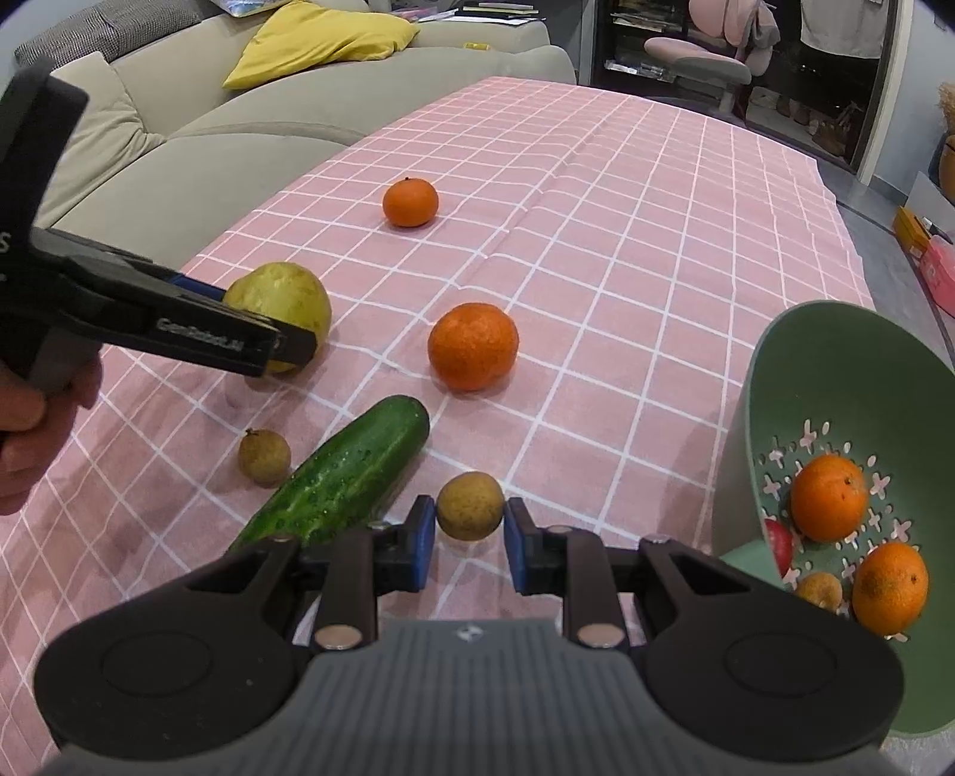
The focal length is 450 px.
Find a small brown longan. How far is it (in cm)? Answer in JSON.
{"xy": [470, 505], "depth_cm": 14.1}
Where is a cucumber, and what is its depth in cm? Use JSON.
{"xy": [347, 478], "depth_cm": 17.1}
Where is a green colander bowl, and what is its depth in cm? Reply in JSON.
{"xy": [836, 382], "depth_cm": 18.3}
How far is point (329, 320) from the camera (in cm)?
23.9
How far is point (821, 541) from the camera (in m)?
0.16
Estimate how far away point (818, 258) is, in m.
0.32
